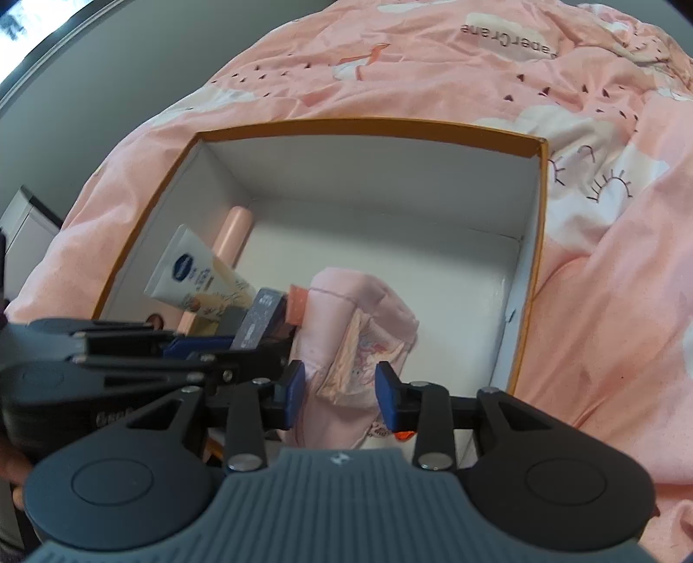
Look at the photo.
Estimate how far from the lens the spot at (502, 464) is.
In camera coordinates, the spot at (502, 464) has a depth of 0.052 m.
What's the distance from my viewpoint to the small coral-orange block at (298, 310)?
The camera sees the small coral-orange block at (298, 310) at a depth of 0.183 m.
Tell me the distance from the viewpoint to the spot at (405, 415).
From the lens, the spot at (405, 415) is about 0.091 m away.
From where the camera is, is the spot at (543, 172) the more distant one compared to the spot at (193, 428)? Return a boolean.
True
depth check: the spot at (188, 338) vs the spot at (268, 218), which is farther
In this photo, of the spot at (188, 338) and the spot at (268, 218), the more distant one is the spot at (268, 218).
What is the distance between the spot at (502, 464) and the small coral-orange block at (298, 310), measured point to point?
The Euclidean distance from the spot at (502, 464) to the small coral-orange block at (298, 310) measures 0.144 m.
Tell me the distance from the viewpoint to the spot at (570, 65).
The spot at (570, 65) is at a depth of 0.296 m.
